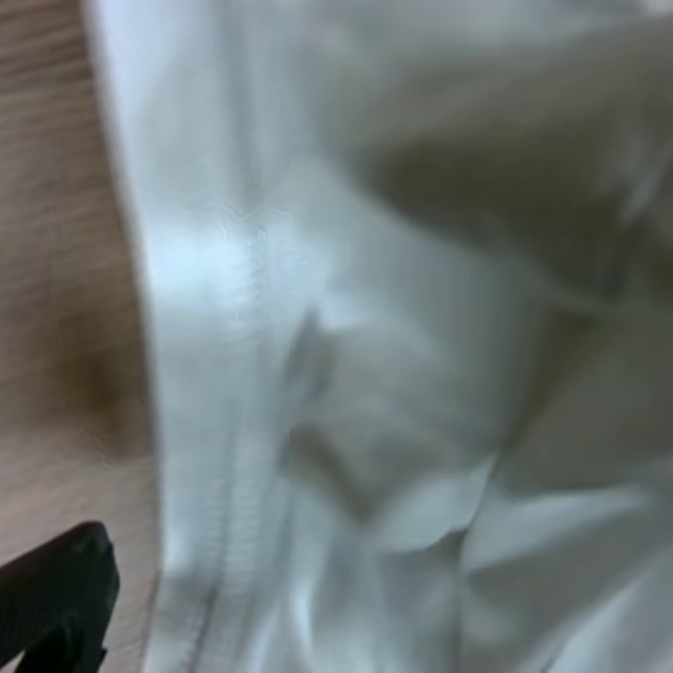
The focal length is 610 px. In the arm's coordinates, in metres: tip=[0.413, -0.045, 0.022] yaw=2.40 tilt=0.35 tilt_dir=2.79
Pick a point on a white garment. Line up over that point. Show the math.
White garment: at (382, 442)
Going straight down, the gripper lands at: (356, 454)
Offset right in the image ≈ 0.006 m
Offset up in the image ≈ 0.003 m
Image right, in the arm's axes = (cos(yaw), sin(yaw)) = (cos(2.40), sin(2.40)) = (-0.737, 0.675)
Image up, in the arm's axes = (-sin(yaw), cos(yaw)) = (-0.675, -0.737)
Move = offset right × image right + offset up × image up = 0.006 × (-0.737, 0.675) + 0.003 × (-0.675, -0.737) = (-0.006, 0.002) m
New position = tip + move = (0.413, -0.045) + (-0.006, 0.002) = (0.407, -0.043) m
Length of the move = √((-0.006)² + 0.002²) = 0.006 m
Lined up before the move (within 0.02 m)? 0.006 < 0.02, so yes
